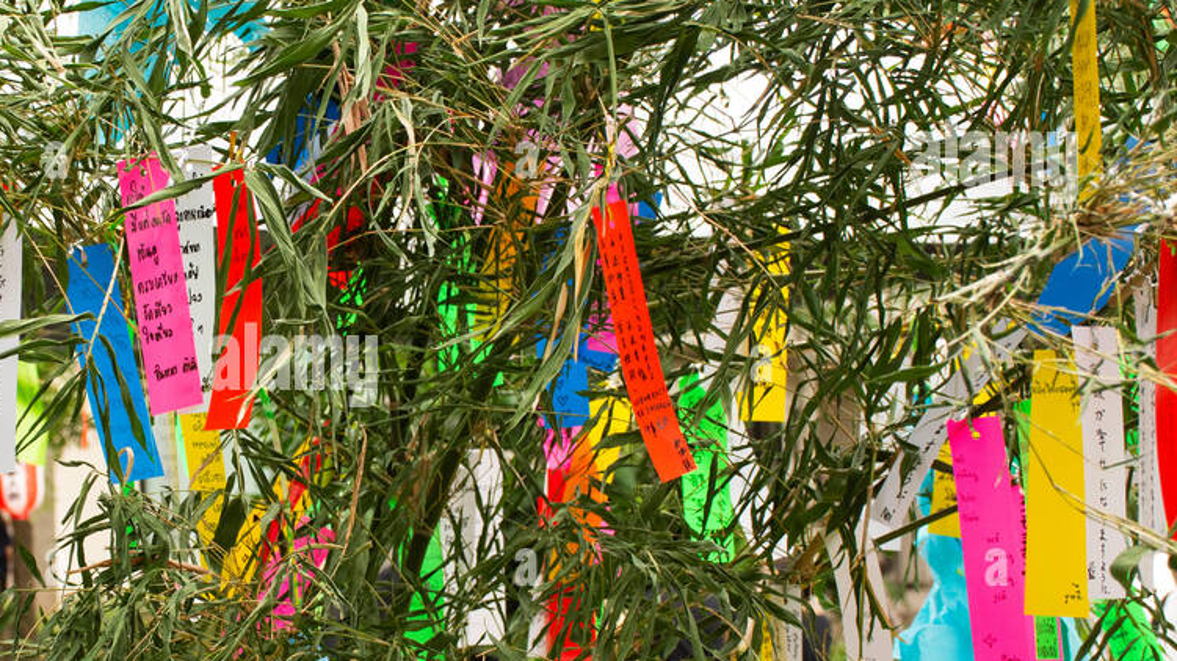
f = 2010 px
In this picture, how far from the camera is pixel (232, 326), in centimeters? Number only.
135.3
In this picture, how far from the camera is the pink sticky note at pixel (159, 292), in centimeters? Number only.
134.1
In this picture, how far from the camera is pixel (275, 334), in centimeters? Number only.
134.0
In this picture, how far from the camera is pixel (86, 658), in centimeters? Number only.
130.5
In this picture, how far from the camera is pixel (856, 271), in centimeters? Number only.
140.6
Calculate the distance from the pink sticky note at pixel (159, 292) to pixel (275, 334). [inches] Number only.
3.2
